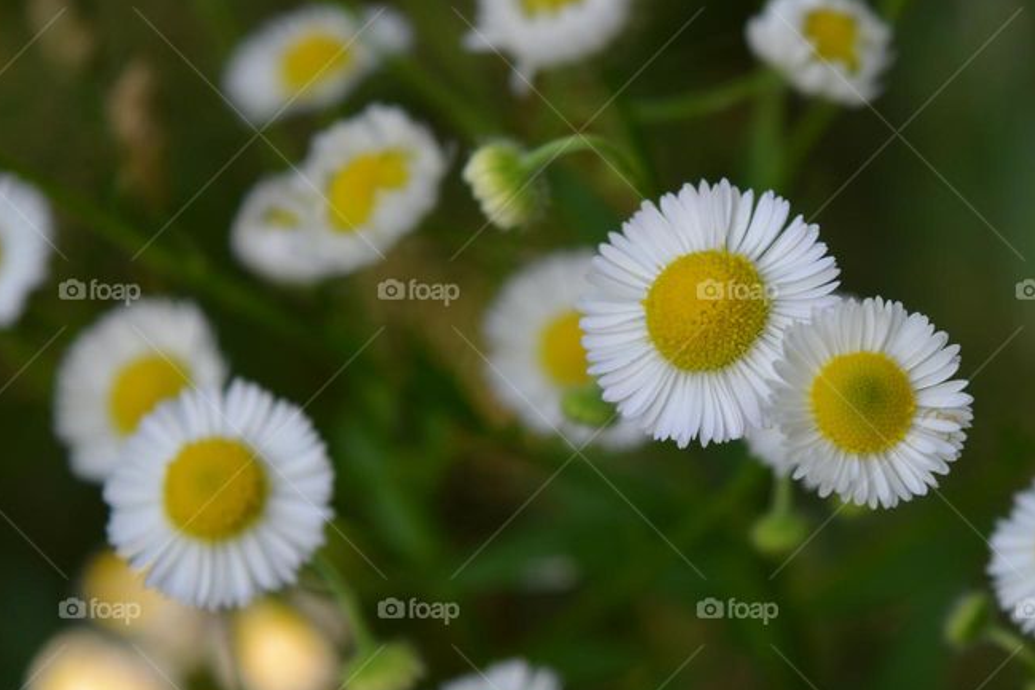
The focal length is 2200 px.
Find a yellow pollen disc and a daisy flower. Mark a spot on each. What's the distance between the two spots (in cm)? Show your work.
Yellow pollen disc: at (707, 309), depth ≈ 13.9 cm
Daisy flower: at (700, 308), depth ≈ 13.9 cm
Gap in the image plane ≈ 0.0 cm
Depth gap = 13.9 - 13.9 = 0.0 cm
Distance = √(gap in the image plane² + depth gap²) = √(0.0² + 0.0²) = 0.0 cm
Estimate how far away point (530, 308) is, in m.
0.180
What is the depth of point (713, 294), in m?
0.139
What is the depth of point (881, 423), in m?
0.138
